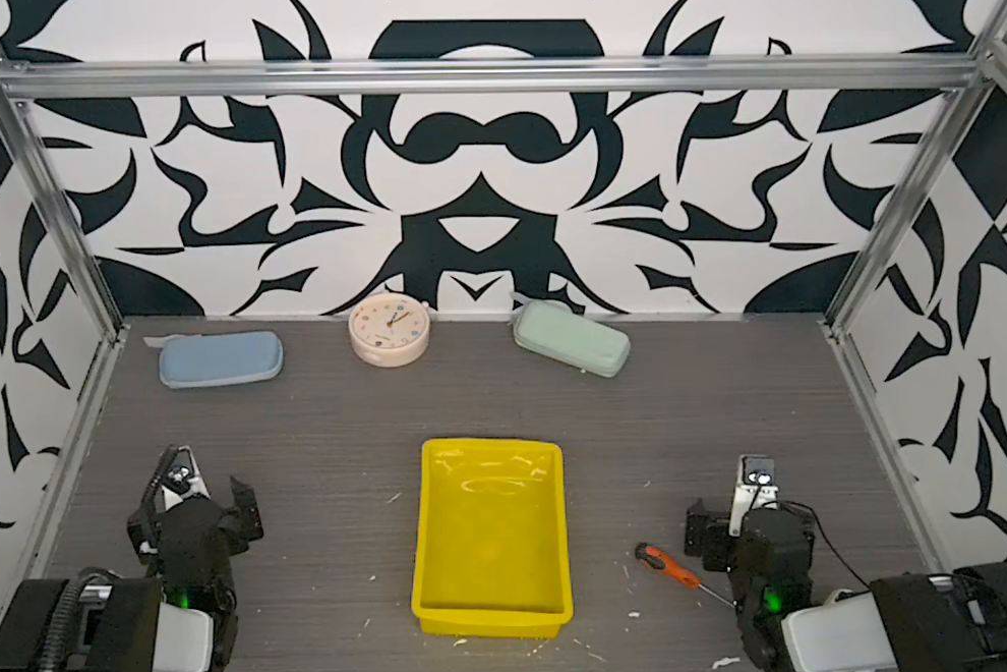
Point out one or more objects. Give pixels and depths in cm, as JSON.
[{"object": "pink round alarm clock", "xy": [389, 332], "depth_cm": 118.3}, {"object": "green pencil case", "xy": [551, 329], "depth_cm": 119.5}]
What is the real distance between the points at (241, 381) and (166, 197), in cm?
28.3
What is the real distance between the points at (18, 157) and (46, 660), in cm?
81.8
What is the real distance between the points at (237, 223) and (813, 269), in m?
0.890
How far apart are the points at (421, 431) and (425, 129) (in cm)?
41.4
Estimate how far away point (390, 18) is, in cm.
91.8
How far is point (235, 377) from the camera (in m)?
1.160
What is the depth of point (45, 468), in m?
1.113
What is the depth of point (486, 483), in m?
1.050
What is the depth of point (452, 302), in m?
1.248
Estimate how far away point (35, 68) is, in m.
0.954
